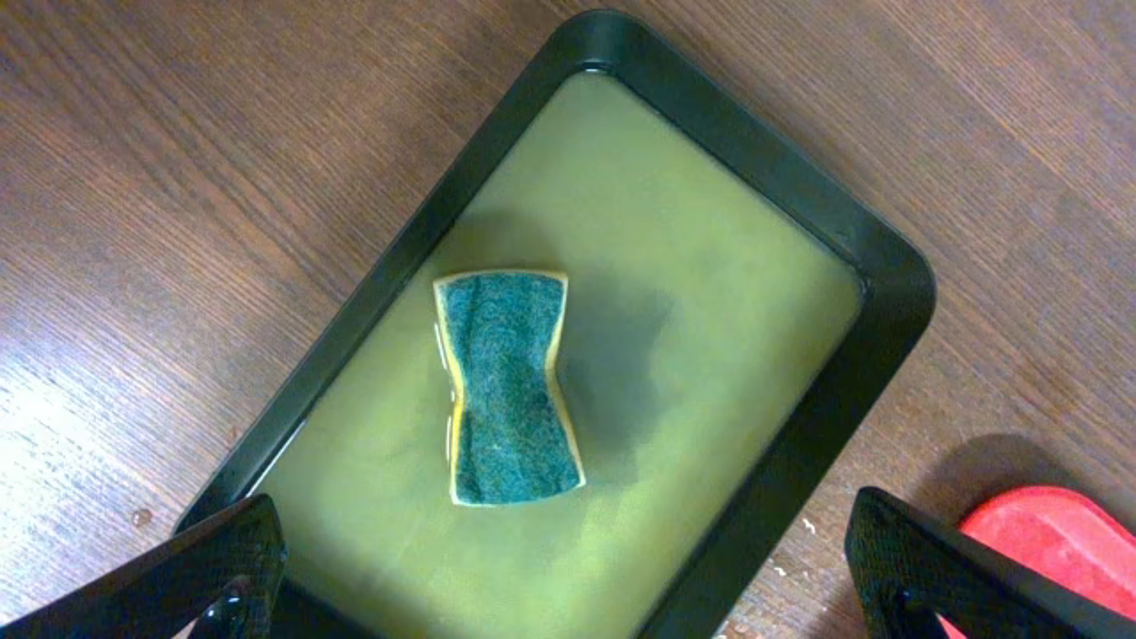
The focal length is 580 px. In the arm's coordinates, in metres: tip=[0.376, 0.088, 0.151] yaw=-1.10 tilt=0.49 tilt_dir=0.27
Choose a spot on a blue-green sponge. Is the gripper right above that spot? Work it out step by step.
Blue-green sponge: pixel (510, 389)
Going straight down, the gripper lands at: (531, 416)
Offset right in the picture ≈ -0.008 m
Offset up in the picture ≈ 0.011 m
Picture right, in the arm's axes = (cos(yaw), sin(yaw)) = (cos(-1.10), sin(-1.10)) = (0.454, -0.891)
Picture up, in the arm's axes = (-sin(yaw), cos(yaw)) = (0.891, 0.454)
Move = offset right · picture right + offset up · picture up = -0.008 · (0.454, -0.891) + 0.011 · (0.891, 0.454) = (0.006, 0.012) m
Goal = tip + move = (0.376, 0.088) + (0.006, 0.012) = (0.382, 0.100) m
Length of the move = √(0.006² + 0.012²) = 0.013 m
Lined up (within 0.02 m)? 0.013 < 0.02, so yes
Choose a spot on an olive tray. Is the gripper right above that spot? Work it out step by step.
Olive tray: pixel (710, 320)
Going straight down, the gripper lands at: (531, 416)
Offset right in the picture ≈ 0.082 m
Offset up in the picture ≈ 0.039 m
Picture right, in the arm's axes = (cos(yaw), sin(yaw)) = (cos(-1.10), sin(-1.10)) = (0.454, -0.891)
Picture up, in the arm's axes = (-sin(yaw), cos(yaw)) = (0.891, 0.454)
Move = offset right · picture right + offset up · picture up = 0.082 · (0.454, -0.891) + 0.039 · (0.891, 0.454) = (0.072, -0.055) m
Goal = tip + move = (0.376, 0.088) + (0.072, -0.055) = (0.448, 0.033) m
Length of the move = √(0.072² + (-0.055)²) = 0.091 m
Lined up (within 0.02 m)? 0.091 ≥ 0.02, so no
